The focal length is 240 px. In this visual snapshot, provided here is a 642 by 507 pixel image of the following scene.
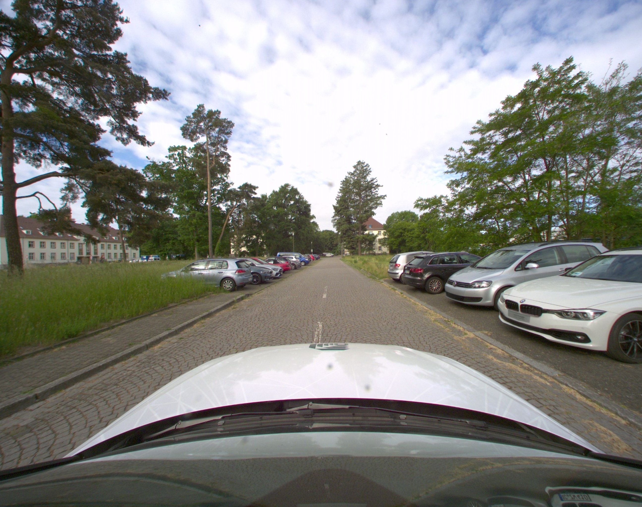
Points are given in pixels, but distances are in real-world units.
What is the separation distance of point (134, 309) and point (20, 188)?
37.3 ft

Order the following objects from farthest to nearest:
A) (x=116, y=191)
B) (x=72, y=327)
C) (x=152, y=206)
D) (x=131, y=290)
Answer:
(x=152, y=206)
(x=116, y=191)
(x=131, y=290)
(x=72, y=327)

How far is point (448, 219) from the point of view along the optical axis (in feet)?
44.0

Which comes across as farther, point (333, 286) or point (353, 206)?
point (353, 206)

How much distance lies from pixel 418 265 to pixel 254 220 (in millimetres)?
67142

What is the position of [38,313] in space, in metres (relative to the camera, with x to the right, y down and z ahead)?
(-5.40, 1.13, 4.51)

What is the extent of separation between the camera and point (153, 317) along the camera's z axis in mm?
5932

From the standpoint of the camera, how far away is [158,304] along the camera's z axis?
6.69 m

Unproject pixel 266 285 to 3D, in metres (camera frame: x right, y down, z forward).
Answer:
(-3.09, 1.74, 12.60)

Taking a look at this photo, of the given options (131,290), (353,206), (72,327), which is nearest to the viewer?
(72,327)

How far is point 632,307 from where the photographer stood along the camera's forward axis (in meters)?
3.17

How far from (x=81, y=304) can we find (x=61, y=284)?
1708mm

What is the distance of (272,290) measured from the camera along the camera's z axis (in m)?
10.9

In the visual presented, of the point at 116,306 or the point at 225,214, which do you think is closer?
the point at 116,306

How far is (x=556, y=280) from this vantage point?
13.7 feet

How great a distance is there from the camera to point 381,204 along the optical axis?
69.5m

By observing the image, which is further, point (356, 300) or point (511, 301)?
point (356, 300)

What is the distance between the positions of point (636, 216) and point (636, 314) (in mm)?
14068

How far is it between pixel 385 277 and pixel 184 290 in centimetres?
1024

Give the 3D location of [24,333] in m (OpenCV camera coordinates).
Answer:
(-4.99, 1.33, 3.99)

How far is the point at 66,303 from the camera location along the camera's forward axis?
5.07 meters

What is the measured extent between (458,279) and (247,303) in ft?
21.4

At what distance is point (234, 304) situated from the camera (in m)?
8.04
